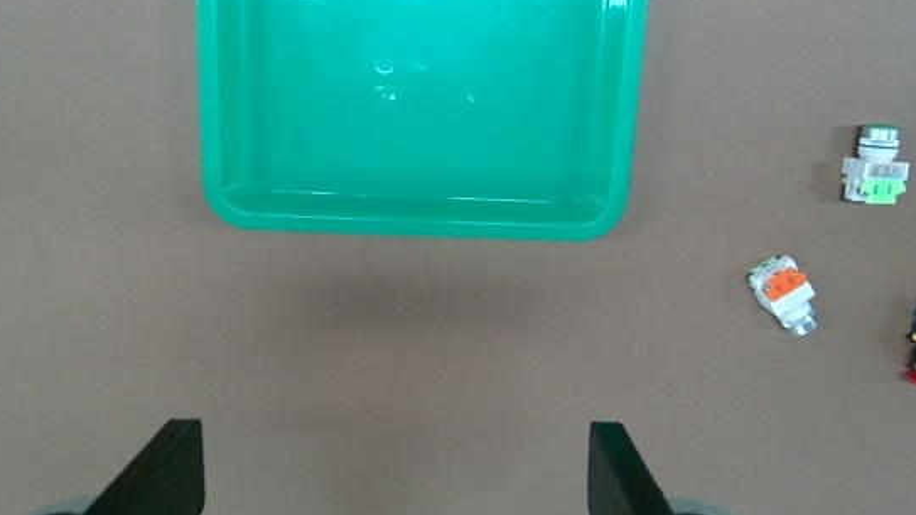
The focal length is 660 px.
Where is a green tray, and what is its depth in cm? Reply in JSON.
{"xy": [233, 48], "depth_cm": 49.9}
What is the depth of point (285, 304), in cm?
55.5
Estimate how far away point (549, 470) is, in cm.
59.5
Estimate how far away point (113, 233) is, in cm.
53.8
